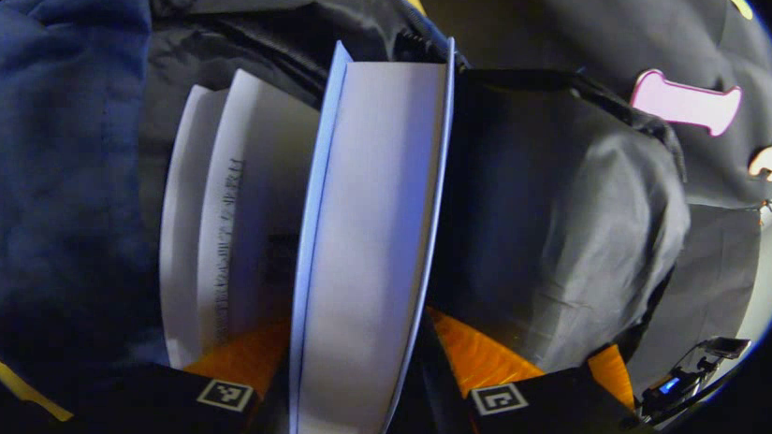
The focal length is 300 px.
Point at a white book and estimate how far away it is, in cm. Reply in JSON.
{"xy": [384, 252], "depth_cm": 8.5}
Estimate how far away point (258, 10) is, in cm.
9.9
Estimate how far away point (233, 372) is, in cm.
6.9
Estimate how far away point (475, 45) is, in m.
0.435
